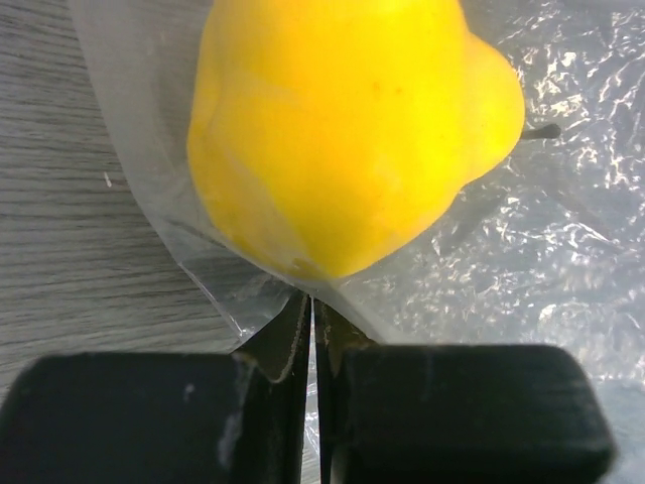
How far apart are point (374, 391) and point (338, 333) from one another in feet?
0.207

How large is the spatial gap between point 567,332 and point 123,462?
286 mm

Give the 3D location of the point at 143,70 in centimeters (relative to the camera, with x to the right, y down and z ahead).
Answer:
(-4.8, -4.6, 10.5)

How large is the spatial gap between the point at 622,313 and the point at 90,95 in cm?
32.4

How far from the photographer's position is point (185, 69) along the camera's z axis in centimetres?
10.9

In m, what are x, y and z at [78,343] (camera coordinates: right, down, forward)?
(-0.073, 0.030, 0.117)

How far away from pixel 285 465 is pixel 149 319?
80 millimetres

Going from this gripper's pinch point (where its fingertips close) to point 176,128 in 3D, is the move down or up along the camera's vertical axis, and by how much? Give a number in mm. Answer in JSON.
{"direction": "up", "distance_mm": 51}

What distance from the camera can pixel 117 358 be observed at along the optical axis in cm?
3.4

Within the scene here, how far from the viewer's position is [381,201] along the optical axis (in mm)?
99

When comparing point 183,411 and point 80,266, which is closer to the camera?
point 183,411

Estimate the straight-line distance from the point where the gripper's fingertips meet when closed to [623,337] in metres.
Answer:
0.249

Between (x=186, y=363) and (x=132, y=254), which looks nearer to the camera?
(x=186, y=363)

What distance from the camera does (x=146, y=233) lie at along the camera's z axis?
0.117m

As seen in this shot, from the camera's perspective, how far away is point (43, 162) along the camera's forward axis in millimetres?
99

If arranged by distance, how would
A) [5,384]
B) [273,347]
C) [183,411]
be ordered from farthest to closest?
[5,384], [273,347], [183,411]

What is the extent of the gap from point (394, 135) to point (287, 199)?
0.098ft

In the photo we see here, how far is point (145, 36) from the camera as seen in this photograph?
0.336 ft

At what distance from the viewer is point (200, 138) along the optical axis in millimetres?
105

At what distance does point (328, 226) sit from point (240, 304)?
56 mm

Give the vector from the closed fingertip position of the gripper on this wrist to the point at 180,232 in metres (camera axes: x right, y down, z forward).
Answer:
(-0.041, -0.022, -0.028)

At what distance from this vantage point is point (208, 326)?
0.447 feet

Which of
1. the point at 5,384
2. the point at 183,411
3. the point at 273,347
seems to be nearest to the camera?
the point at 183,411

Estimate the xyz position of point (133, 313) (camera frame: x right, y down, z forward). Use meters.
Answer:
(-0.059, 0.021, 0.122)

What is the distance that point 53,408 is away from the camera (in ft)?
0.101

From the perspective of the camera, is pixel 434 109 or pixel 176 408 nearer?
pixel 176 408

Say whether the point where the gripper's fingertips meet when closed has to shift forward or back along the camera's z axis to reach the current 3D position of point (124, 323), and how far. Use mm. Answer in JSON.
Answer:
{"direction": "back", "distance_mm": 28}
